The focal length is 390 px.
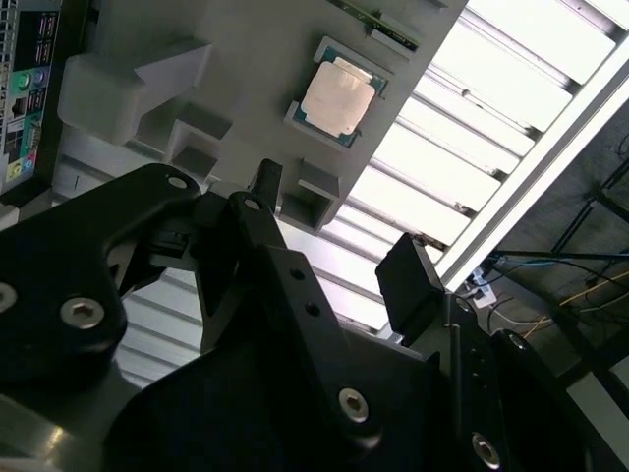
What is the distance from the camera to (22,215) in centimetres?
29.1

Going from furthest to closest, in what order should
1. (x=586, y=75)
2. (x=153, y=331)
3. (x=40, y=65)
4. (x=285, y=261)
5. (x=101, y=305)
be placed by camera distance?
1. (x=153, y=331)
2. (x=586, y=75)
3. (x=40, y=65)
4. (x=285, y=261)
5. (x=101, y=305)

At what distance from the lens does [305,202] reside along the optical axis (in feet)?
1.081

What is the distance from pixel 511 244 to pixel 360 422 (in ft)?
4.645

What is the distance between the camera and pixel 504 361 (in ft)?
0.340

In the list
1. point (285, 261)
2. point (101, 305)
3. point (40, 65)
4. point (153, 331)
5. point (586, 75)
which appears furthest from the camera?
point (153, 331)

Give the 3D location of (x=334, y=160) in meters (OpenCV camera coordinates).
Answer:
(0.017, -0.059, 0.312)

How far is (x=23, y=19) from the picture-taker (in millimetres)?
226

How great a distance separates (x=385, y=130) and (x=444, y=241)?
0.121 meters

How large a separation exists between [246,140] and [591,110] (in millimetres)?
265

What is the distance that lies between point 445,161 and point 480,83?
0.063 meters

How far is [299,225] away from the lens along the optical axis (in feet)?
0.993

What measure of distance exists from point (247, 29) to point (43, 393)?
268 mm

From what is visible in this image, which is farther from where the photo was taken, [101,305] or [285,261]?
[285,261]

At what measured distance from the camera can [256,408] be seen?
0.213ft

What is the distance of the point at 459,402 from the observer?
7.4 cm

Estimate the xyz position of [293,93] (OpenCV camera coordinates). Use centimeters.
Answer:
(-1.5, -10.3, 28.7)

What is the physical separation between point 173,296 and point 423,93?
300 millimetres

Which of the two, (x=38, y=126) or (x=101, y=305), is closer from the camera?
(x=101, y=305)

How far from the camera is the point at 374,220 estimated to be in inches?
13.66

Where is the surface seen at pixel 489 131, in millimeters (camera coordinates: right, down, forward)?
(139, -81, 305)

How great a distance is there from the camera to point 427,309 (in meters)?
0.123

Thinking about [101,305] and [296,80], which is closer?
[101,305]
